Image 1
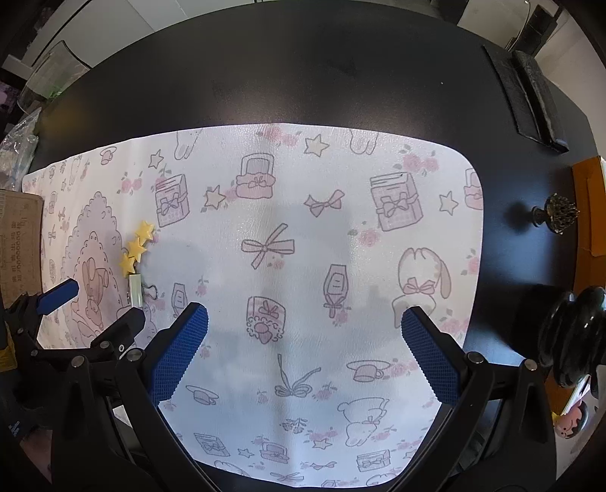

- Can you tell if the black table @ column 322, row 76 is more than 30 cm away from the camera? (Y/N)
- N
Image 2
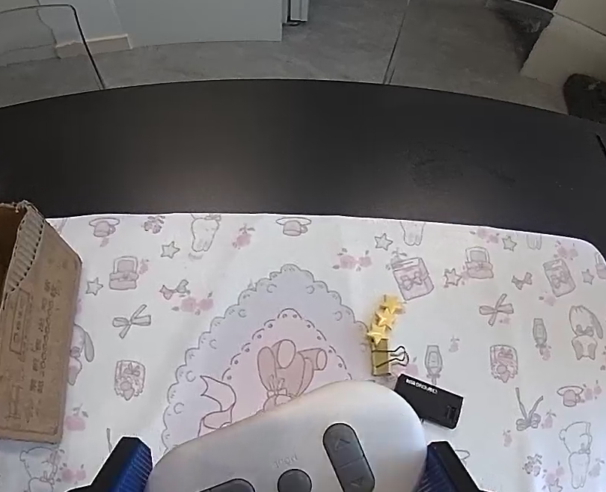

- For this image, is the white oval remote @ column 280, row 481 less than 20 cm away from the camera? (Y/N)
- Y
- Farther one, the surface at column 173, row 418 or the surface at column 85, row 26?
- The surface at column 85, row 26
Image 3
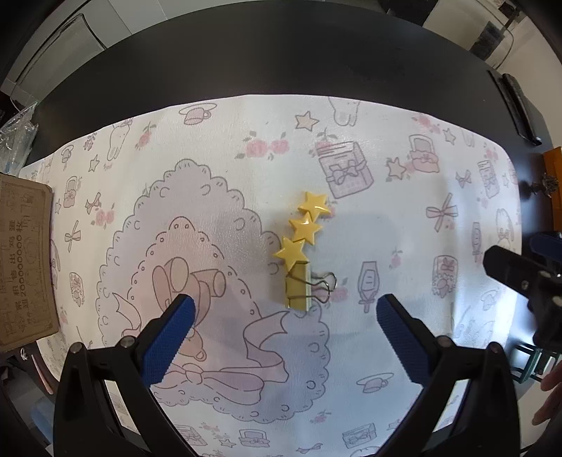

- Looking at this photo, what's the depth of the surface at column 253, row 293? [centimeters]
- 15.2 cm
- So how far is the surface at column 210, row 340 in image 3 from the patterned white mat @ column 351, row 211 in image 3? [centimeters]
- 14.9 cm
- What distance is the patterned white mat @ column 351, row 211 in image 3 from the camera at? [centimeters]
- 15.5 cm
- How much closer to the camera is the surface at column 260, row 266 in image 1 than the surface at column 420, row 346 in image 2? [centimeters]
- 27.0 cm
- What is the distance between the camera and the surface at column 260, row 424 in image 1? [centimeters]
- 16.6 cm
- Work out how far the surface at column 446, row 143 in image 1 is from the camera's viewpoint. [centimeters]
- 15.6 cm
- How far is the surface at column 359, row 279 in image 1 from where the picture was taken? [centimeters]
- 16.1 cm
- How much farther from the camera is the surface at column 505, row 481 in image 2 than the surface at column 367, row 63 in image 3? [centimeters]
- 21.9 cm
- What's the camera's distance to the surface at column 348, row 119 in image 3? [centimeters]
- 15.8 cm
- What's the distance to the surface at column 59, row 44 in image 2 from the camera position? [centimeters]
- 159.1 cm
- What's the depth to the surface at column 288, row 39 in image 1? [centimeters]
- 16.9 cm
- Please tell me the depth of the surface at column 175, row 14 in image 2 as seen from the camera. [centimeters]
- 153.3 cm
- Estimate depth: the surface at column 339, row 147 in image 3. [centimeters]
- 15.7 cm
